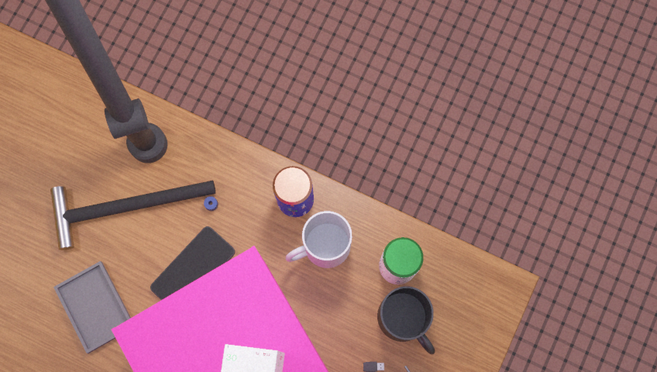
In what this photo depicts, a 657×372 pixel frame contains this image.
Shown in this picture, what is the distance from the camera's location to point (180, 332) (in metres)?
1.193

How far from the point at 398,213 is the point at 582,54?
1.223 meters

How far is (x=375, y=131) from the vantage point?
7.781 feet

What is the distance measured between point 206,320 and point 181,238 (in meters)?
0.291

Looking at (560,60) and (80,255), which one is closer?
(80,255)

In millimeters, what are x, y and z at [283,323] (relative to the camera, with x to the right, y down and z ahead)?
(-66, 201, 1195)

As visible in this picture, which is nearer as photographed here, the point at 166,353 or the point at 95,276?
the point at 166,353

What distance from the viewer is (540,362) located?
2227 millimetres

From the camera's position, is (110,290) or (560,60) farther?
(560,60)

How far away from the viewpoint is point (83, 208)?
1445 millimetres

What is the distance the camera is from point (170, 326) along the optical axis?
1.195 metres

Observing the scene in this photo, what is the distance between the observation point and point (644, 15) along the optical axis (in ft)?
8.020

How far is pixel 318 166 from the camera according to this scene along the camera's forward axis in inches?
92.52

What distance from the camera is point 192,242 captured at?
56.90 inches

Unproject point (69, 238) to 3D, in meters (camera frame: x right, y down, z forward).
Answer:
(-0.454, 0.092, 1.435)

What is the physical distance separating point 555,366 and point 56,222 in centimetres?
141.6

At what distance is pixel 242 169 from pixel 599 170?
1.268 meters
